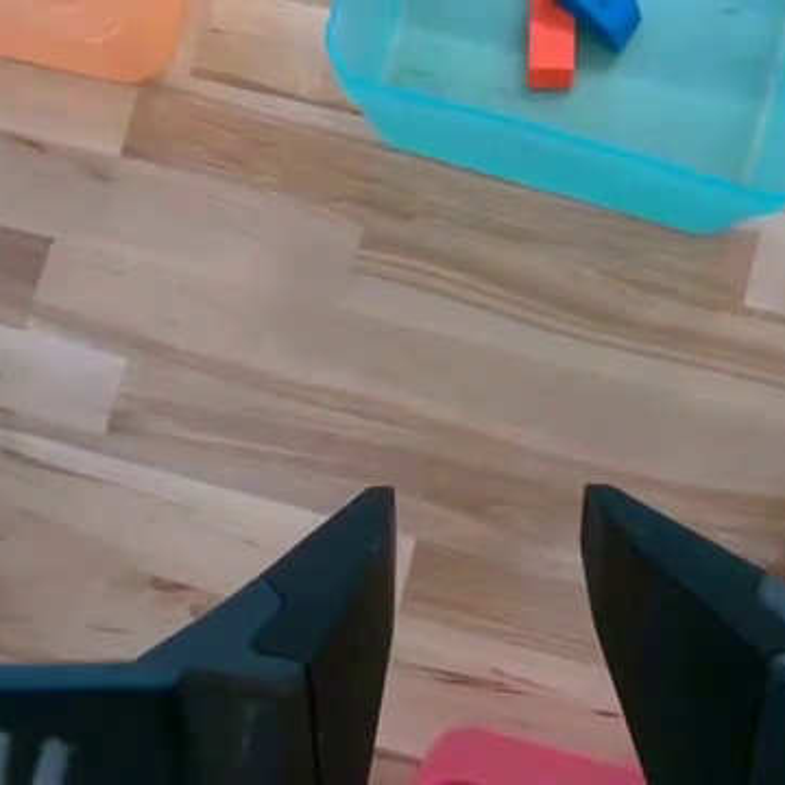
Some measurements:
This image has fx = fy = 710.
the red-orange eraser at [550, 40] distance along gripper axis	25.2 centimeters.
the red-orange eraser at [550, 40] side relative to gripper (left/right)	Right.
